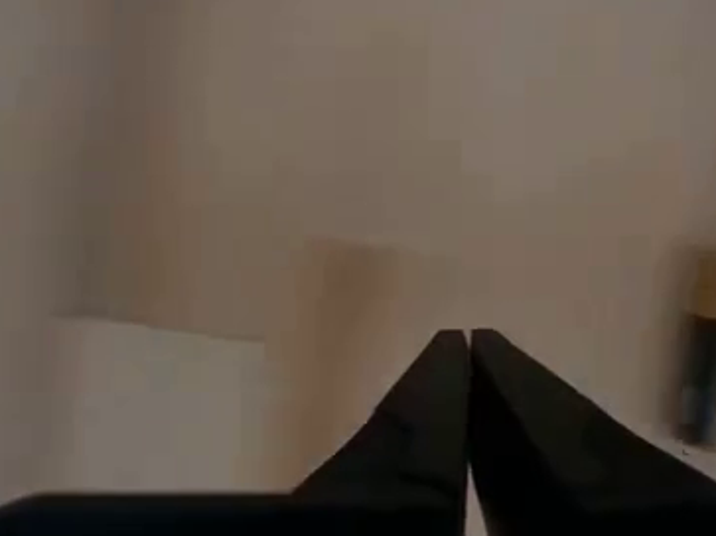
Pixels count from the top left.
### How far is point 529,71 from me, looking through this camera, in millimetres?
124 millimetres

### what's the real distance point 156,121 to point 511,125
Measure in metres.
0.072 metres

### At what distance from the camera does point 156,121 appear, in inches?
5.2 inches

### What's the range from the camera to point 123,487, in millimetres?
151 millimetres

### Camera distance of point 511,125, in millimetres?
127 millimetres

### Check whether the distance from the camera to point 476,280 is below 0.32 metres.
Yes

